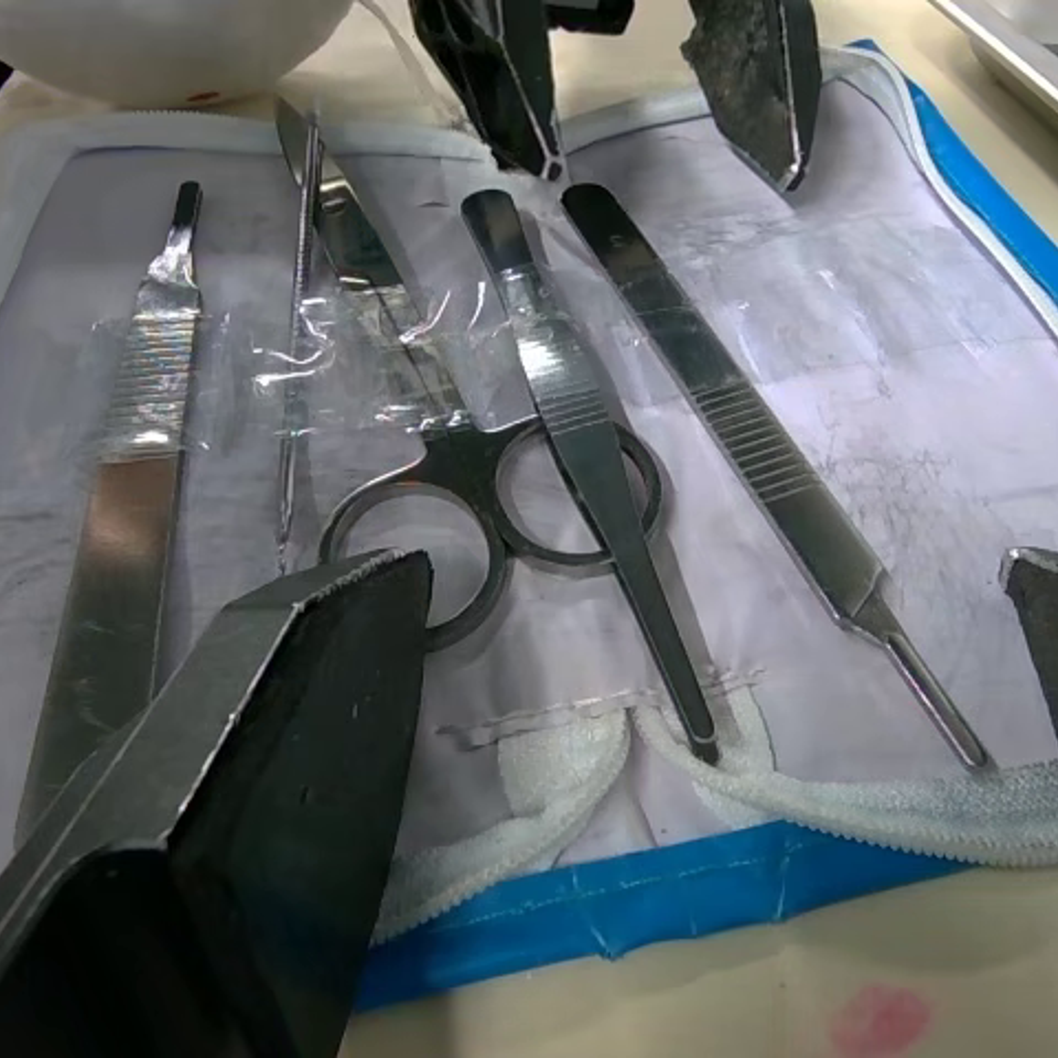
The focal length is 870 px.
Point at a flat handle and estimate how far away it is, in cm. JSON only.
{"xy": [128, 461], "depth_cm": 11.9}
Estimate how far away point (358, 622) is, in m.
0.079
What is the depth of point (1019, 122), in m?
0.207
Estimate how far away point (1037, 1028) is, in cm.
8.4
